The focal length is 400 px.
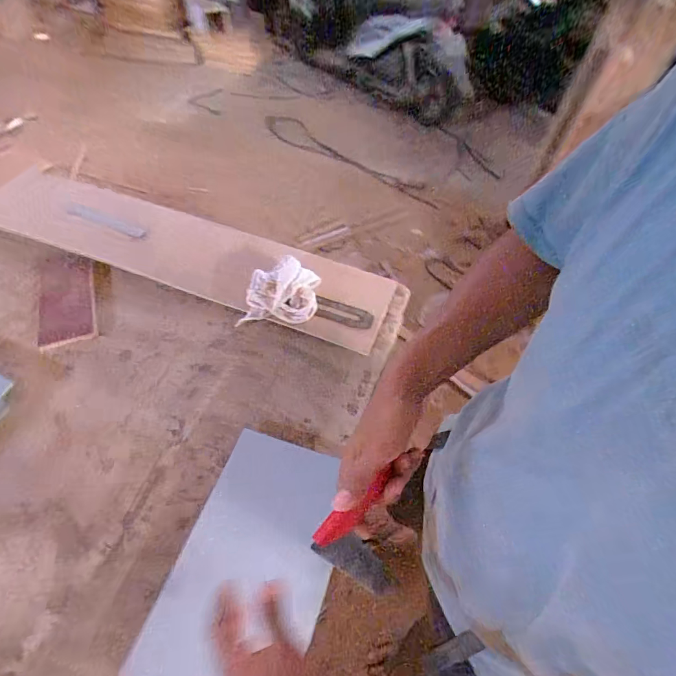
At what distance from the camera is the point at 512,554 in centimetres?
40.0

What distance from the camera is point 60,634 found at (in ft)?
1.52

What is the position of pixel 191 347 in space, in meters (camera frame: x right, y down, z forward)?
(-0.251, 0.017, 0.692)

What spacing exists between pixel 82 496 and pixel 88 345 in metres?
0.26

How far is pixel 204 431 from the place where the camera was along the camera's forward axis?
60.7 centimetres

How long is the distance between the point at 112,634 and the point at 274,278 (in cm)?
54.8

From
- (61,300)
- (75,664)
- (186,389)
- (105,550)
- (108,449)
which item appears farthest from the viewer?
(61,300)

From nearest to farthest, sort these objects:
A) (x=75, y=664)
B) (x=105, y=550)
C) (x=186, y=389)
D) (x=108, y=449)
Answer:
(x=75, y=664), (x=105, y=550), (x=108, y=449), (x=186, y=389)

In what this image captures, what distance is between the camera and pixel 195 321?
0.72 m

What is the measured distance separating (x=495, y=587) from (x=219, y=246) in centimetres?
76.3

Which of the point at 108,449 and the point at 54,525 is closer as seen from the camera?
the point at 54,525

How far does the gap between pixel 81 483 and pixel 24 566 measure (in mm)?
110

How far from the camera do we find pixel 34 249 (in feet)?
2.70

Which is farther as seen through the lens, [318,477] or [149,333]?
[149,333]

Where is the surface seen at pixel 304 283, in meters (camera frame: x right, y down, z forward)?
(-0.062, -0.097, 0.731)

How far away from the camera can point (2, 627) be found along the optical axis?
466 mm

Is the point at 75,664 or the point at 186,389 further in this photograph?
the point at 186,389

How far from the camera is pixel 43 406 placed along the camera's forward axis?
2.050ft

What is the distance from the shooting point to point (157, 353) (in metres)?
0.69

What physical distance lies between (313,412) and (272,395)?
0.07 metres

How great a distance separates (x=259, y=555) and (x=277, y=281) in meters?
0.44

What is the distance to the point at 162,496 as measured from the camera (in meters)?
0.55

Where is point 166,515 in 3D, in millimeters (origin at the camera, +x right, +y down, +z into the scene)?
(-233, 242, 538)
